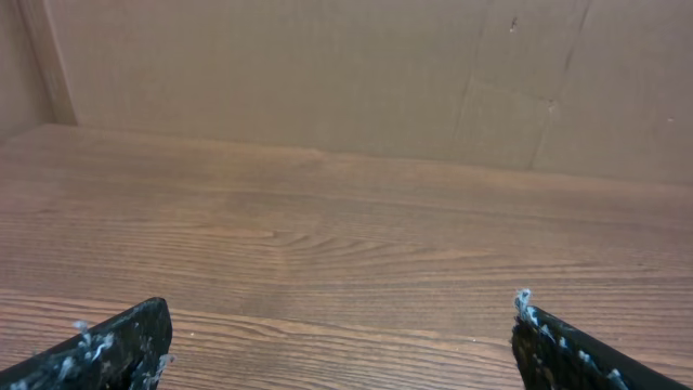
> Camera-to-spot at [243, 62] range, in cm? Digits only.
56.6
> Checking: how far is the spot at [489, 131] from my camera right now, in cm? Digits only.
59.9
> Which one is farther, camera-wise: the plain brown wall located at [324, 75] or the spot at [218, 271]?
plain brown wall located at [324, 75]
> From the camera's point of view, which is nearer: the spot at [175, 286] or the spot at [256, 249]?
spot at [175, 286]
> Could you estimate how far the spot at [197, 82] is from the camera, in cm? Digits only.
58.5
